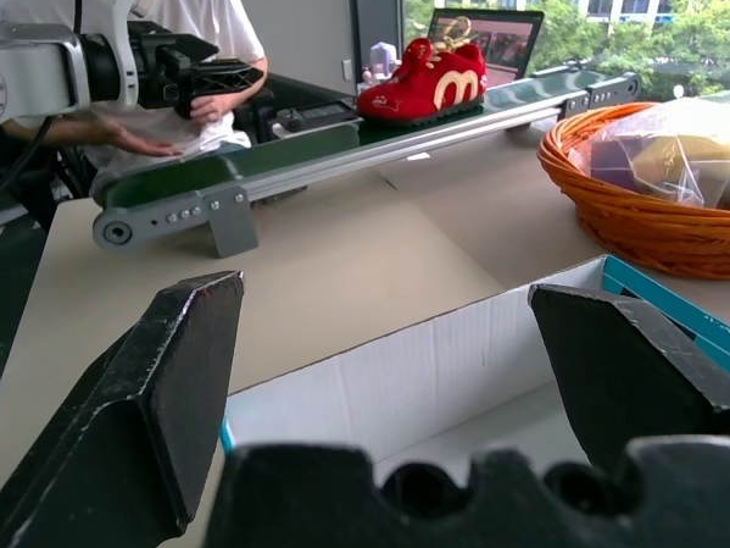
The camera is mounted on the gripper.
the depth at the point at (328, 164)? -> Approximately 46.7 cm
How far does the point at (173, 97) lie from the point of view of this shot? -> Approximately 41.7 cm
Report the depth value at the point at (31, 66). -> Approximately 32.6 cm
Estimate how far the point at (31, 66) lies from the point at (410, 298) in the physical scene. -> Approximately 32.5 cm
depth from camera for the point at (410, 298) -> Approximately 40.2 cm
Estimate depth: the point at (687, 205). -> Approximately 32.4 cm
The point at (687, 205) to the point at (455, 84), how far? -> Approximately 29.5 cm
